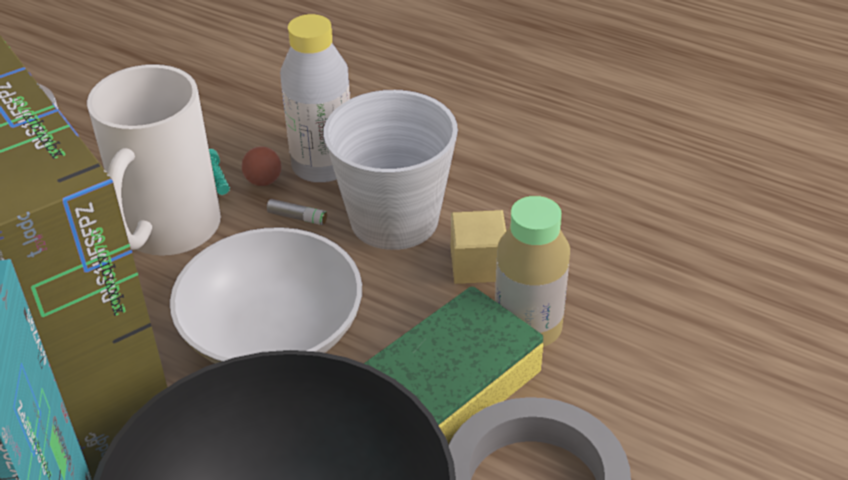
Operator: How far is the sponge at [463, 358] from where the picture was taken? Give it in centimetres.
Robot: 68.2
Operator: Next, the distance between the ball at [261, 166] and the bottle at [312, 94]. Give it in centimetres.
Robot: 7.1
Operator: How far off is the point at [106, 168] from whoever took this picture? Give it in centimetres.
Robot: 76.5
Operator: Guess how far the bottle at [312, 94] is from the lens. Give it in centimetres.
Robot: 80.1
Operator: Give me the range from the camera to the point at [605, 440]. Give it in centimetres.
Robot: 64.8
